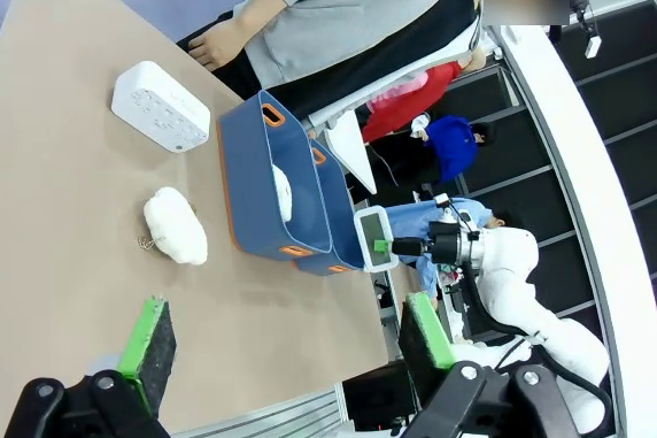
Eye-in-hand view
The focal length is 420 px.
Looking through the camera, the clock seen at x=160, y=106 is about 48 cm away.
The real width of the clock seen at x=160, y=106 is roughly 8 cm.
